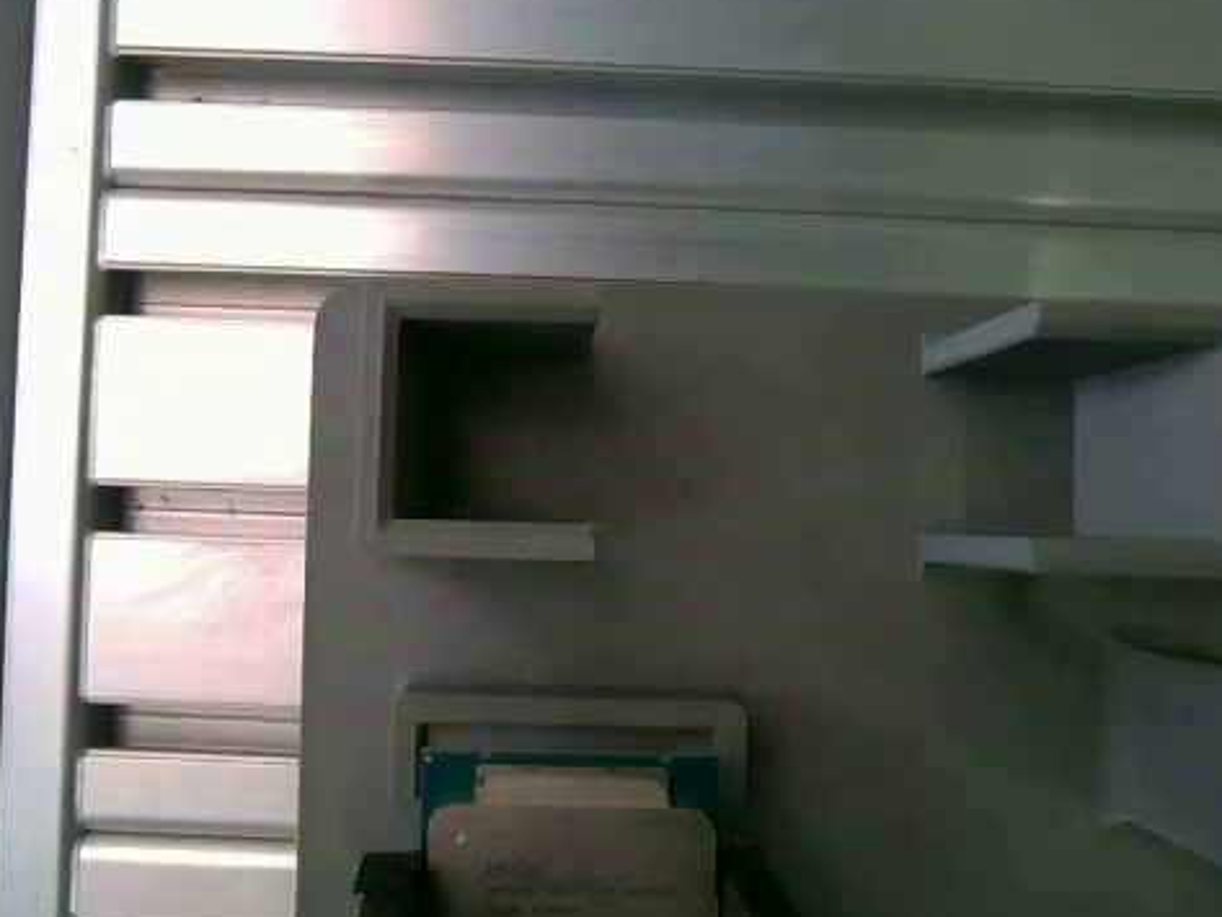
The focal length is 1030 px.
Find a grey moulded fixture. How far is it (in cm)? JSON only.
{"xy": [1112, 419], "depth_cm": 16.9}
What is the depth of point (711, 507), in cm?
18.1
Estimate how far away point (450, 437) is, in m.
0.181
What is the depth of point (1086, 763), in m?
0.180
